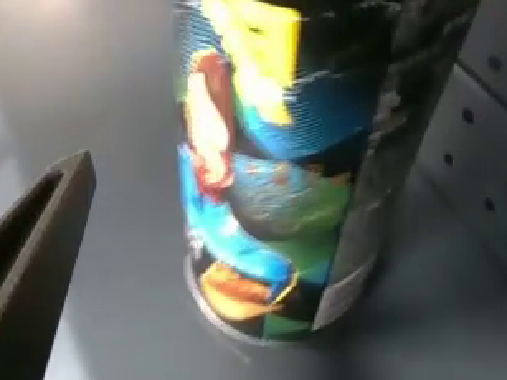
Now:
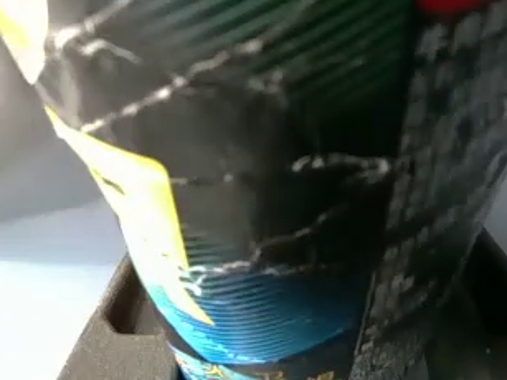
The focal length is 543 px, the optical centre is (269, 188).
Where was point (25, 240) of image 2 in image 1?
out of view
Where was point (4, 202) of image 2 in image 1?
out of view
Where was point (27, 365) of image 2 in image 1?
out of view
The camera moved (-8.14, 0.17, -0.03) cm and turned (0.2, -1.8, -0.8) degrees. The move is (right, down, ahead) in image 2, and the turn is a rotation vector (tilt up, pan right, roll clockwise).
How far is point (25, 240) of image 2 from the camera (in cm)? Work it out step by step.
Match in image 1: out of view, so can't triangulate
Depth ≈ 22.3 cm
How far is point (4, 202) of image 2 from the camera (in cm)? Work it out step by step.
Match in image 1: out of view, so can't triangulate
Depth ≈ 23.5 cm
